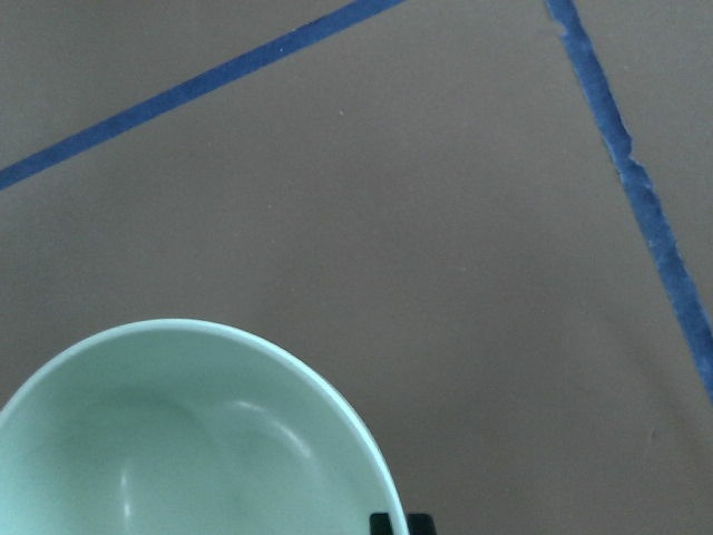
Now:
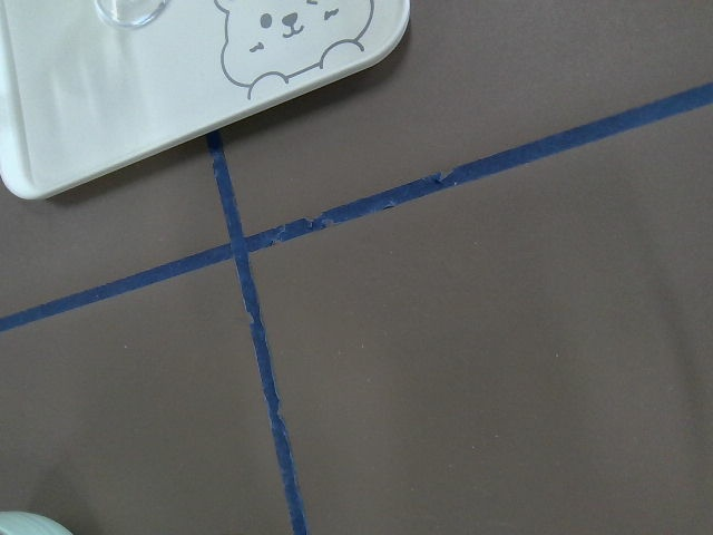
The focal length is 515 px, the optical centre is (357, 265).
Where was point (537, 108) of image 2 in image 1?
out of view
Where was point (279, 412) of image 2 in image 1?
[632, 156]
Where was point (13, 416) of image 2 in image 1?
[150, 256]
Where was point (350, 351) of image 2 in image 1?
out of view
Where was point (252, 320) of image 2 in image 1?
[565, 30]
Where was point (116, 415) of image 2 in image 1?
[336, 217]
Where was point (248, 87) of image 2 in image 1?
out of view
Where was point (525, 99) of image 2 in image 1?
out of view
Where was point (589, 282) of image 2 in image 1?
out of view
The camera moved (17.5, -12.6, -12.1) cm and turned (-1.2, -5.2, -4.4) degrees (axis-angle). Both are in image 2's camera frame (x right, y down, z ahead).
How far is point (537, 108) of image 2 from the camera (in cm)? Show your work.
In image 1: out of view, so can't triangulate
Depth by eye ≈ 27.4 cm
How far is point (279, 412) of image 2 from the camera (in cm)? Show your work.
In image 1: (632, 156)
Lens distortion: small
With the camera's turn undone = (632, 156) rotated by (1.2, 5.2, 4.4) degrees = (705, 163)
Parallax in x = 705 − 279 = 426 px
Pixels from centre = 705 − 357 = 348 px
Depth = (focal length × move right − pixels from centre × move ahead) ÷ parallax = (515 × 17.5 − 348 × (-12.1)) ÷ 426 = (9012.5 − (-4210.8)) ÷ 426 = 13223.3 ÷ 426 = 31.0 cm
